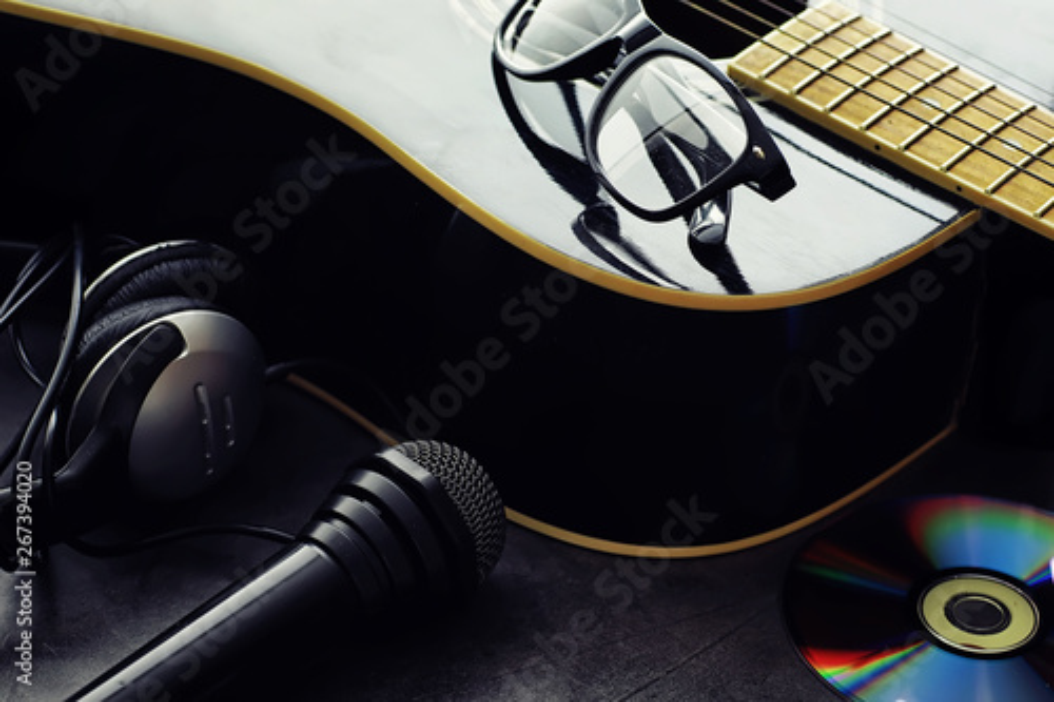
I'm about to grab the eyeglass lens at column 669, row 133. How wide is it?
46 mm

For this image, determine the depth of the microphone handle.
623 mm

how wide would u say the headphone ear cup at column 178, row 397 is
66 mm

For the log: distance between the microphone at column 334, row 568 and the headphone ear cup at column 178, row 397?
75 mm

